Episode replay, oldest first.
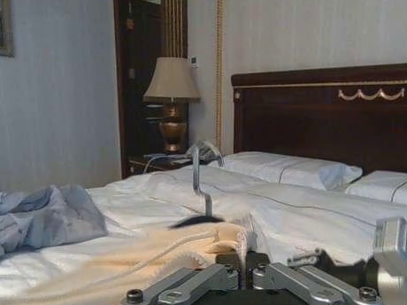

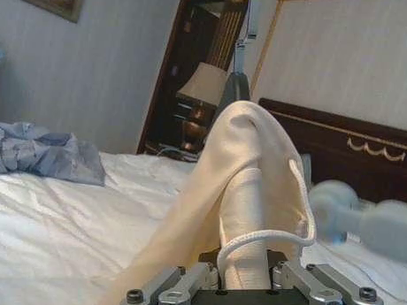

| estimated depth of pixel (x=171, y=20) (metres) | 3.94 |
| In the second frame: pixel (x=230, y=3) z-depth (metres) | 3.19 |
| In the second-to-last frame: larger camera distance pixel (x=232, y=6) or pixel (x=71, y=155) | pixel (x=71, y=155) |
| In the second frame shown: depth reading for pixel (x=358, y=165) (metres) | 1.96 |
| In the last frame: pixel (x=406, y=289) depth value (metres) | 0.93 |
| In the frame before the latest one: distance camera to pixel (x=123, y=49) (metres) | 3.65 |
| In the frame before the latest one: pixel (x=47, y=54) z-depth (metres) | 3.32 |
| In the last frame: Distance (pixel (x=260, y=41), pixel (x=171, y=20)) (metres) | 1.48 |
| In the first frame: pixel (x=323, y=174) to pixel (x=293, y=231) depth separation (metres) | 0.71 |
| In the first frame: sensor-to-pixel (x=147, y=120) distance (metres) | 3.77 |
